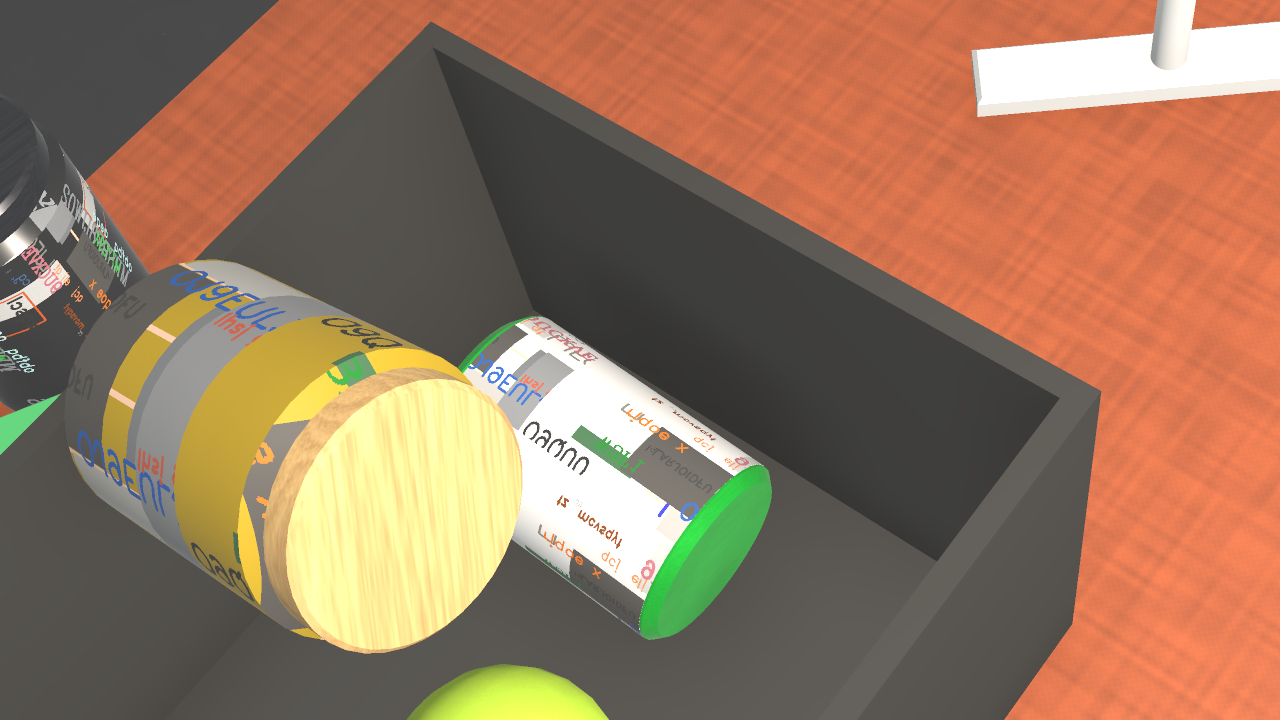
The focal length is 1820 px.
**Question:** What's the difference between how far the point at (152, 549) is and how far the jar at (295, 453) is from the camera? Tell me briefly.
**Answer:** Close to 148 mm.

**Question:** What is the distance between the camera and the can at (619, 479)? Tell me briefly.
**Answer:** About 623 mm from the camera.

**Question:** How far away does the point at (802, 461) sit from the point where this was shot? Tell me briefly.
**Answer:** That's 684 mm.

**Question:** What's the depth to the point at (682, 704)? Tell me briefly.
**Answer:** 659 mm from the camera.

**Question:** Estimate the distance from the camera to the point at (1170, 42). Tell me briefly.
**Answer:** The depth is 743 mm.

